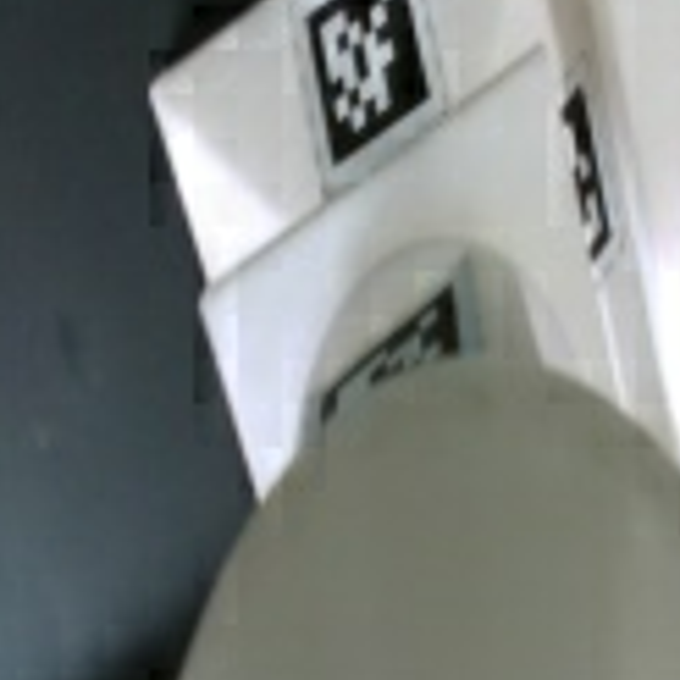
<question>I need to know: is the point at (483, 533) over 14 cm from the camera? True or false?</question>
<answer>False.</answer>
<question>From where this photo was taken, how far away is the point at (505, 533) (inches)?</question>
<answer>3 in.</answer>
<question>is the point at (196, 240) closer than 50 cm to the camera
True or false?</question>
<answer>True.</answer>
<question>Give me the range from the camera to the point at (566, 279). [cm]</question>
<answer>13 cm.</answer>
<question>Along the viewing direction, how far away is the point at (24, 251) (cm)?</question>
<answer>20 cm.</answer>
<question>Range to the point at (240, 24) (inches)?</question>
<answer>7 in.</answer>
